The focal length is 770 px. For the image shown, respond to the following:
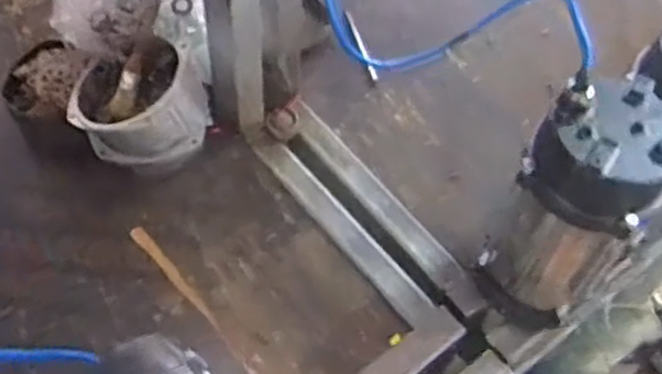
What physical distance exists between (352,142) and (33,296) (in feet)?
1.33

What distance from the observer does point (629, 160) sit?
63.9 centimetres

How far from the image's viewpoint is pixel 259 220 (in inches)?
33.93

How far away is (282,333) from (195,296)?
10.4 cm

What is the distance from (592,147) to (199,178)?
1.515 ft

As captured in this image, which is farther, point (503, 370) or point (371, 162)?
point (371, 162)

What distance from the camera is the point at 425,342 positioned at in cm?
80.4

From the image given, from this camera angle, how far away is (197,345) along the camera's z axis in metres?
0.80

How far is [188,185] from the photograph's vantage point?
2.967 feet

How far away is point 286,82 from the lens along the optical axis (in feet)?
3.00

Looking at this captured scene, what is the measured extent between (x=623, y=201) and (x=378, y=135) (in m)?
0.36

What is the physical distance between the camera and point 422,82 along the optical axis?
0.98 meters

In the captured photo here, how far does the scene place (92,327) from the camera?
0.80 metres

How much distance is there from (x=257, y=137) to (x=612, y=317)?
1.04 metres

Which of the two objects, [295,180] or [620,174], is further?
[295,180]

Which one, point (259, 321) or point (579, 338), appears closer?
point (259, 321)

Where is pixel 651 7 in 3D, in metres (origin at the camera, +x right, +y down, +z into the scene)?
(0.436, -0.245, 1.065)

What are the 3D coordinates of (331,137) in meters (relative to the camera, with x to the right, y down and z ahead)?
(0.000, -0.061, 0.943)

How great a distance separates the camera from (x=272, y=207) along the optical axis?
0.87m

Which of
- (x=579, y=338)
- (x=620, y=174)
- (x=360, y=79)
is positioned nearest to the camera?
(x=620, y=174)

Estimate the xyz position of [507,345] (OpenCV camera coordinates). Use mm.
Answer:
(186, 167, 822)

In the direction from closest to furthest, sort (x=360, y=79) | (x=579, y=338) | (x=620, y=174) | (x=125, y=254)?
1. (x=620, y=174)
2. (x=125, y=254)
3. (x=360, y=79)
4. (x=579, y=338)

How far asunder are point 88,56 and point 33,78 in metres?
0.07
